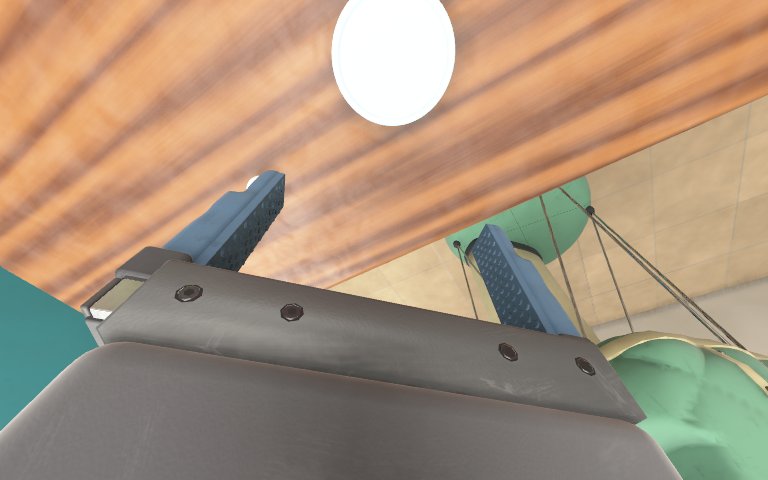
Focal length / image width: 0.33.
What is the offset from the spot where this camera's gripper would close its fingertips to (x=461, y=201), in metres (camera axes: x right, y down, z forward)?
(0.102, -0.037, 0.212)

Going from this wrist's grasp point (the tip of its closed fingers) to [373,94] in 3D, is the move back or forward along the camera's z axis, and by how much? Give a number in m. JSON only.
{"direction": "forward", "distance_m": 0.096}

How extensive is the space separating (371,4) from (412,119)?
0.090 m

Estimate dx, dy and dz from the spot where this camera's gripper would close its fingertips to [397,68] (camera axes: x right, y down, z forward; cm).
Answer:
(1.1, -13.4, 8.4)

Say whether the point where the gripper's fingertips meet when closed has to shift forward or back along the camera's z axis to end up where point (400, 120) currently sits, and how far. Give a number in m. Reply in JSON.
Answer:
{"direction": "forward", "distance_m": 0.106}

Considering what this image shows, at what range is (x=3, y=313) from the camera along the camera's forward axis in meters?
1.012

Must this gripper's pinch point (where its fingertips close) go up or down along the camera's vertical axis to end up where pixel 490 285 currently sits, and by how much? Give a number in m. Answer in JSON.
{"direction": "down", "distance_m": 0.036}

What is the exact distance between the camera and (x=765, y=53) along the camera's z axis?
0.267 metres

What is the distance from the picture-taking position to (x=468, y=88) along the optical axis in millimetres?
290

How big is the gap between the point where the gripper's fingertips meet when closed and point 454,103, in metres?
0.213

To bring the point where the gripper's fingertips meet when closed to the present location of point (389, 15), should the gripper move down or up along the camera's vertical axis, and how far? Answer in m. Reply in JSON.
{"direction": "up", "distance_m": 0.163}

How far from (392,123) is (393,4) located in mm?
86

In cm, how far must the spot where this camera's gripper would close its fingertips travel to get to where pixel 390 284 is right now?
133.2

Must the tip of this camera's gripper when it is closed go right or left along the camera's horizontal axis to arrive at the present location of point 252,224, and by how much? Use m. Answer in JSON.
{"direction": "left", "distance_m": 0.053}

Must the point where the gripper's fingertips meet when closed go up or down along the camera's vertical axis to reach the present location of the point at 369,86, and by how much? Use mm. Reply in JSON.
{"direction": "up", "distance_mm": 123}

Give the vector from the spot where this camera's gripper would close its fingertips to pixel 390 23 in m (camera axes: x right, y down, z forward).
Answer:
(0.004, -0.159, 0.067)

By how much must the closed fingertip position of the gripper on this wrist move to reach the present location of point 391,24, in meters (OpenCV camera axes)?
(0.005, -0.159, 0.067)

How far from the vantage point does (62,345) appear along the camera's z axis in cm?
110.7

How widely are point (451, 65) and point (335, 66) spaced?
0.325 ft

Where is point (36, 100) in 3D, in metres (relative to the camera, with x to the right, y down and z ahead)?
(-0.391, -0.157, 0.308)
